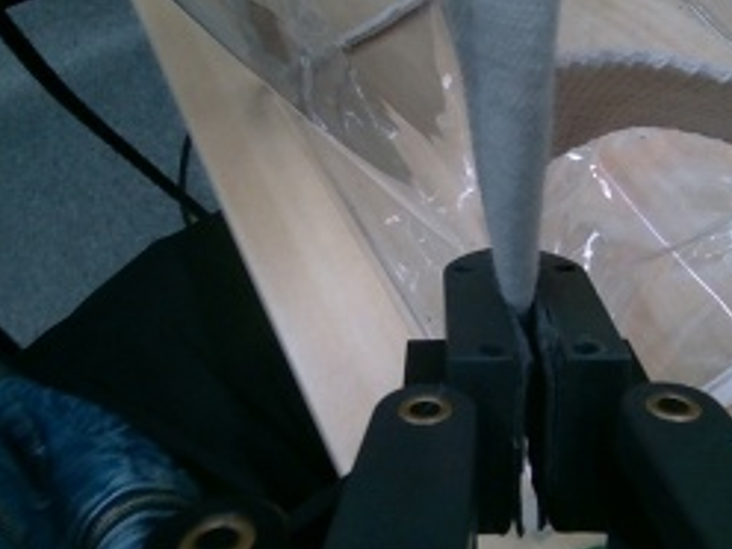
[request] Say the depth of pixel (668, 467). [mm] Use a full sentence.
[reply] Looking through the camera, pixel (668, 467) is about 59 mm away.
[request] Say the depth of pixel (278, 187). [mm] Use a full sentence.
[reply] Looking through the camera, pixel (278, 187) is about 292 mm away.
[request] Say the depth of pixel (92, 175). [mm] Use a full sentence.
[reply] Looking through the camera, pixel (92, 175) is about 1277 mm away.
